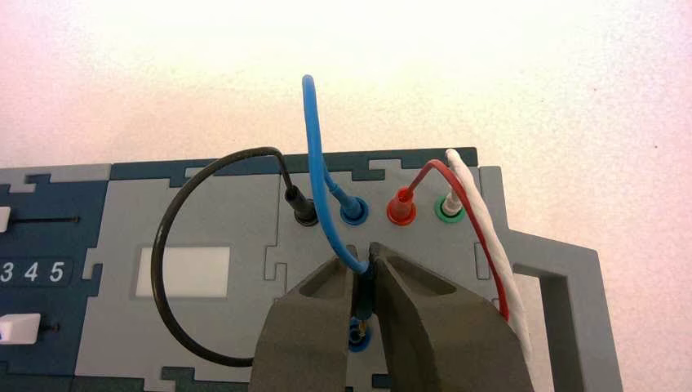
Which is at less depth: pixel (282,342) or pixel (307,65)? pixel (282,342)
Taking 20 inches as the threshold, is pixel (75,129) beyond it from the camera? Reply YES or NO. NO.
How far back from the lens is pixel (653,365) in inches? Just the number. 8.4
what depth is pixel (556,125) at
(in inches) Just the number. 10.2
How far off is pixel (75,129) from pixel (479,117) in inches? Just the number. 13.7
